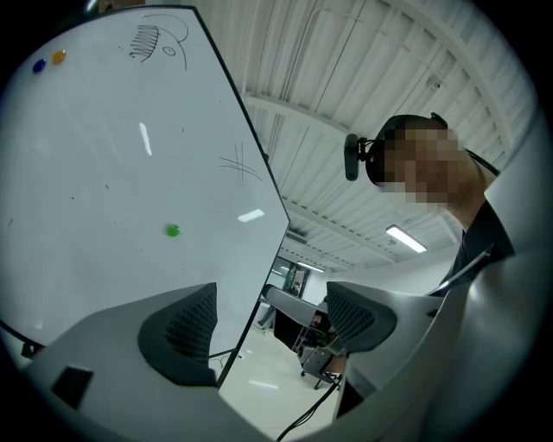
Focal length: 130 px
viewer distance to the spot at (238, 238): 50.0 cm.
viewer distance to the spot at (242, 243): 52.6 cm.
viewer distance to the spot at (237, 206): 46.7 cm.
